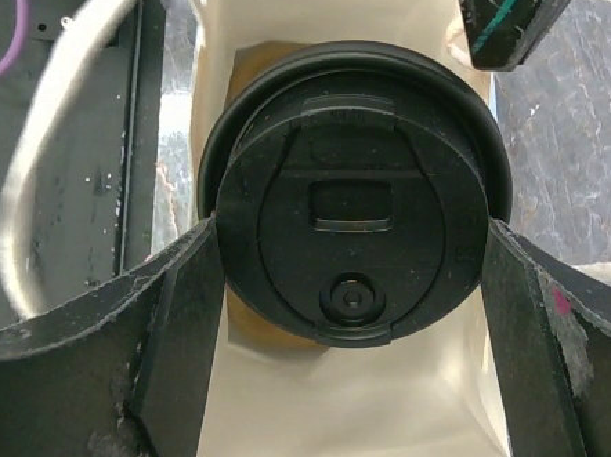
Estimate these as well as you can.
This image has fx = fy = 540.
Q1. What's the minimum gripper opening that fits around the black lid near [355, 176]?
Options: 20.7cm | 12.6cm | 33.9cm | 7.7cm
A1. 7.7cm

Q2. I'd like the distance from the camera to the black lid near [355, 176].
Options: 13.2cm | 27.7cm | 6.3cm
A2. 13.2cm

